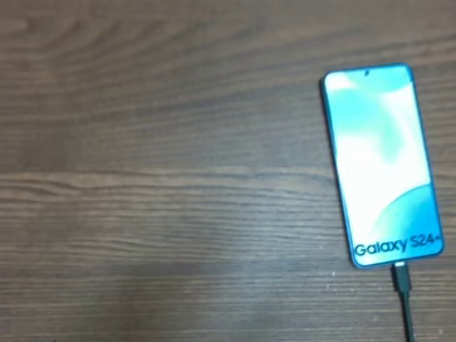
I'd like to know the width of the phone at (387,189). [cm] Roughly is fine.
7
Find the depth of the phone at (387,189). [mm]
321
